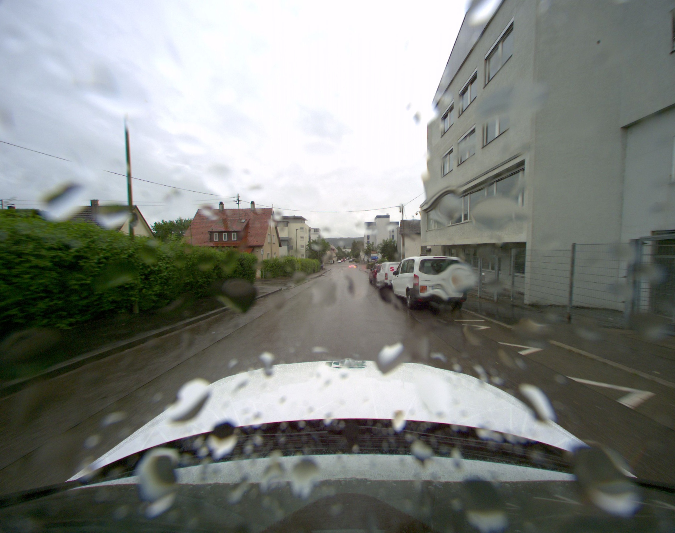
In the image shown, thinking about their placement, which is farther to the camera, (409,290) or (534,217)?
(534,217)

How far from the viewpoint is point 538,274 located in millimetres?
10565

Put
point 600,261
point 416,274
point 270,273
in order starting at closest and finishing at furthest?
point 416,274, point 600,261, point 270,273

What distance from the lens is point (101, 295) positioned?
631cm

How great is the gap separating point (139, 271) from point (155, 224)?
6182 cm

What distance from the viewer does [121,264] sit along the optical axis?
6.67m

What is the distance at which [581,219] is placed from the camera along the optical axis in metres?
10.0

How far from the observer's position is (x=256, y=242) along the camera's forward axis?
103 ft

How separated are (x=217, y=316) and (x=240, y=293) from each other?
20.9 ft

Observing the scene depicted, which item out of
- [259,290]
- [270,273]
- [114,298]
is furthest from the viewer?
[270,273]

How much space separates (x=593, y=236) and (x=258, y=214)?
33179 millimetres

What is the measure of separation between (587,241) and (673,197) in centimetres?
246

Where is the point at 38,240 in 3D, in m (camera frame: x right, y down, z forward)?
(-5.94, -0.48, 4.93)

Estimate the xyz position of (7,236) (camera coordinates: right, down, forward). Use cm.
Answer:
(-590, -49, 445)

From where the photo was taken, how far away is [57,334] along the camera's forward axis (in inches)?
207

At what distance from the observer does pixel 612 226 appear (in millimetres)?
9812

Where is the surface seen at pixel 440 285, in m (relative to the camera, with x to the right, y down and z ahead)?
(3.32, 0.70, 8.55)

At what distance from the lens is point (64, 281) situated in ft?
18.0

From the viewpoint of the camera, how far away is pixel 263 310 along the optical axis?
30.1 feet

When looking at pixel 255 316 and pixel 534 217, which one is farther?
pixel 534 217

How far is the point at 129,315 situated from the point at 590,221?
16.3 metres

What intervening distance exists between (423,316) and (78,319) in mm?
9208

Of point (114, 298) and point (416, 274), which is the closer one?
point (114, 298)
